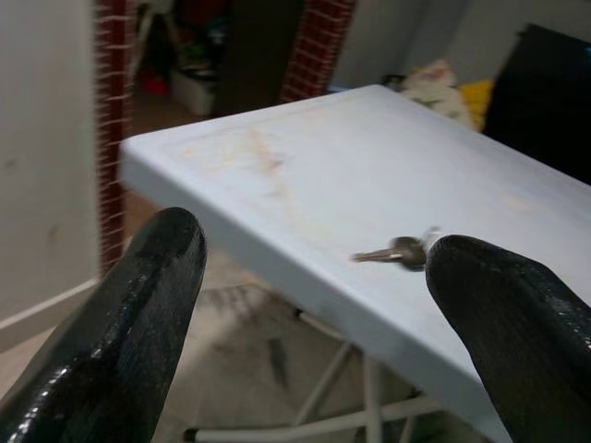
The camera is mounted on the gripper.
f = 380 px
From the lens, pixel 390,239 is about 36.6 centimeters away.
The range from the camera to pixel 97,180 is 83.9 centimeters.
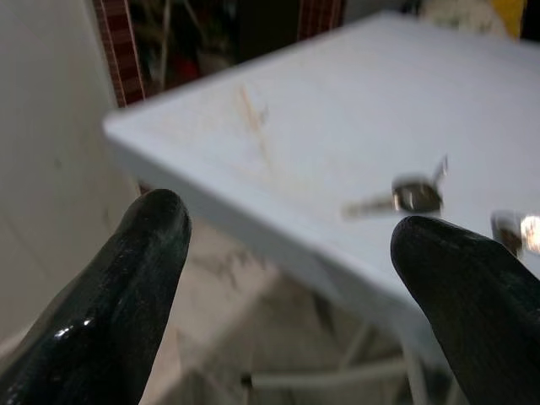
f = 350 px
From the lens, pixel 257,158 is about 30.8 centimeters away.
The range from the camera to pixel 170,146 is 31.5 centimeters.
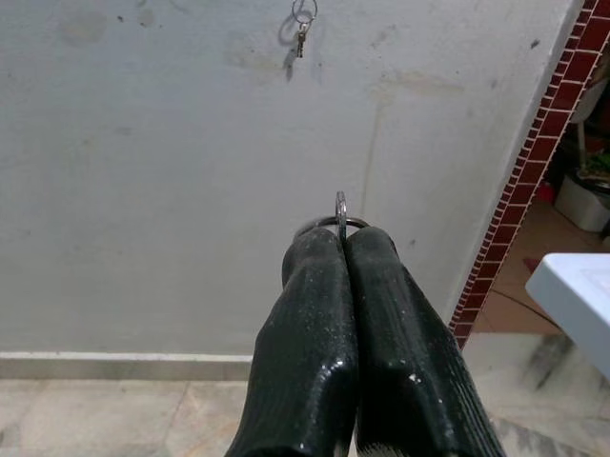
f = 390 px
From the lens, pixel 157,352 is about 97.9 centimeters away.
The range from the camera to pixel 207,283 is 87.8 centimeters.
